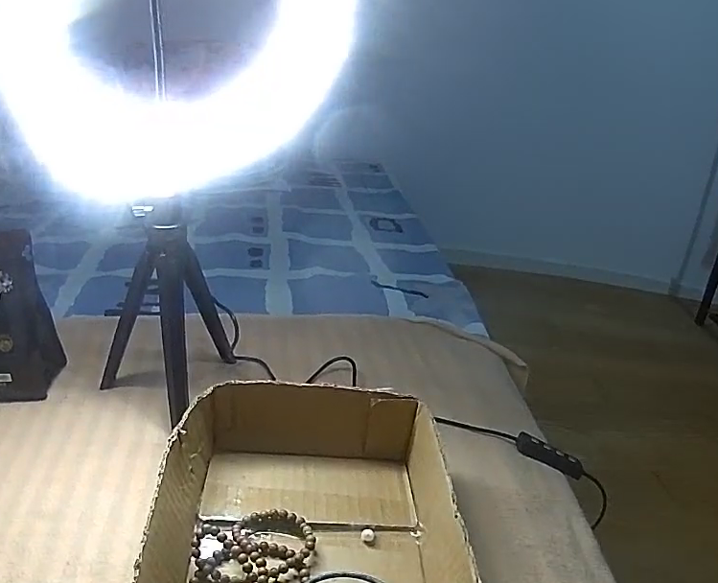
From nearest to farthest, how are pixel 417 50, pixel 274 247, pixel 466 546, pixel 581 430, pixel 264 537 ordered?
pixel 466 546
pixel 264 537
pixel 274 247
pixel 581 430
pixel 417 50

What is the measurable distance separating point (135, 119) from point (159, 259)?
11.7cm

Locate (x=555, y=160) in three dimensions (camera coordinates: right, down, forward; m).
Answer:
(0.621, -0.446, 1.805)

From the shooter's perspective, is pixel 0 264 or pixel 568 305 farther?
pixel 568 305

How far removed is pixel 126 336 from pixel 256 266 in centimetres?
36.7

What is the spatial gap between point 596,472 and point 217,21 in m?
1.369

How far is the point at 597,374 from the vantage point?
1363 millimetres

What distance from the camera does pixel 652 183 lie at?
184.1 centimetres

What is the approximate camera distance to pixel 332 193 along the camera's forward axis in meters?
1.305

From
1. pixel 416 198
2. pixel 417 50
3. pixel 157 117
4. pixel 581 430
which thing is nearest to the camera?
pixel 157 117

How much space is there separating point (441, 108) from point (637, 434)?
1.079 m

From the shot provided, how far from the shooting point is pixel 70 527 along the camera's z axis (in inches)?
14.09

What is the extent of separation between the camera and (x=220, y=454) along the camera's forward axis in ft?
1.433

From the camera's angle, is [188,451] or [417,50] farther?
[417,50]

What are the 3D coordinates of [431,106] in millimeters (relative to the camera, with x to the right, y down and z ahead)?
(216, -564, 1713)

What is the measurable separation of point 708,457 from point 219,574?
1.163m

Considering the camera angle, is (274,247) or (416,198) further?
(416,198)

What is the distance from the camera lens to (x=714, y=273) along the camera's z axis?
5.561 ft

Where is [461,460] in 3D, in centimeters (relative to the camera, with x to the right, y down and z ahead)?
(8.8, 14.1, 47.9)

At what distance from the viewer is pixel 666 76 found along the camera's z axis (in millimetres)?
1682

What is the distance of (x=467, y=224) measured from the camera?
6.160 ft

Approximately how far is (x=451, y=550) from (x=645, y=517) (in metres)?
0.776

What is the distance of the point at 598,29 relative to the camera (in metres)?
1.622
